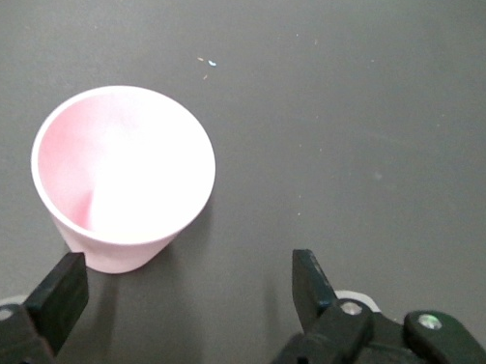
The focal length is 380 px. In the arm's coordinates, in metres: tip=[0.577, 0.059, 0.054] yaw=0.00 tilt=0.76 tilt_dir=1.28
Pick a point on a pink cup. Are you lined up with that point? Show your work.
Pink cup: at (125, 165)
Where the gripper would land if lowered vertically: (172, 304)
Gap right in the picture ≈ -0.035 m
Gap up in the picture ≈ 0.062 m
Picture right, in the arm's axes = (cos(yaw), sin(yaw)) = (cos(0.00), sin(0.00)) = (1.000, 0.000)
Picture up, in the arm's axes = (-sin(yaw), cos(yaw)) = (0.000, 1.000)
Move = gap right · picture right + gap up · picture up = -0.035 · (1.000, 0.000) + 0.062 · (0.000, 1.000) = (-0.035, 0.062) m
Target = tip + move = (0.577, 0.059) + (-0.035, 0.062) = (0.542, 0.121) m
Length of the move = √((-0.035)² + 0.062²) = 0.071 m
Lined up (within 0.02 m)? 0.071 ≥ 0.02, so no
